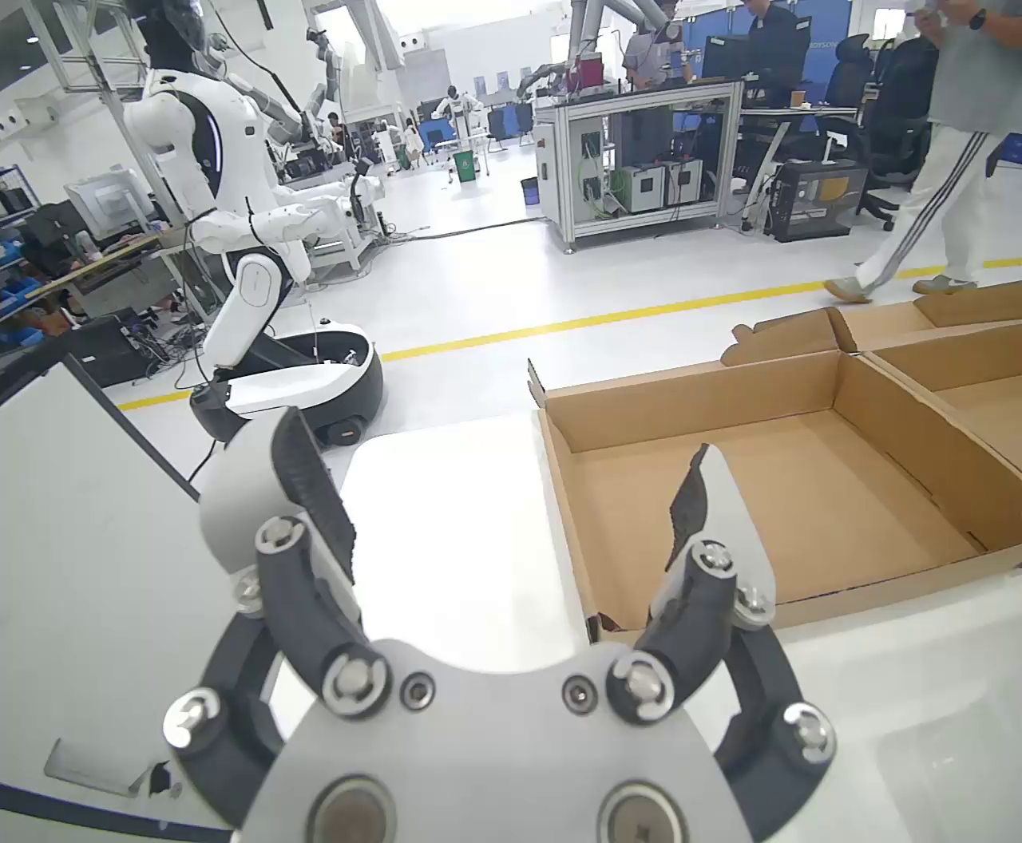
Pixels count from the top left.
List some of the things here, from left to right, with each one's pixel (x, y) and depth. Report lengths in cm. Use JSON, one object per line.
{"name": "white humanoid robot", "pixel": [205, 136], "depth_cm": 97.2}
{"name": "green trash bin", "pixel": [464, 161], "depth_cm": 547.0}
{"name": "white desk", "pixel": [477, 140], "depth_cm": 586.3}
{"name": "black office chair", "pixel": [497, 132], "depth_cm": 572.7}
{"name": "black office chair", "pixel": [524, 112], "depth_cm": 542.7}
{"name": "black monitor", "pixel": [726, 57], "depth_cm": 238.1}
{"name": "white desk", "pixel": [786, 116], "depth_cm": 218.4}
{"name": "black computer tower", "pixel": [807, 199], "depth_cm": 233.6}
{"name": "black office chair", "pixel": [853, 69], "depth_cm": 208.9}
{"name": "open cardboard box", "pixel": [860, 491], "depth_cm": 31.4}

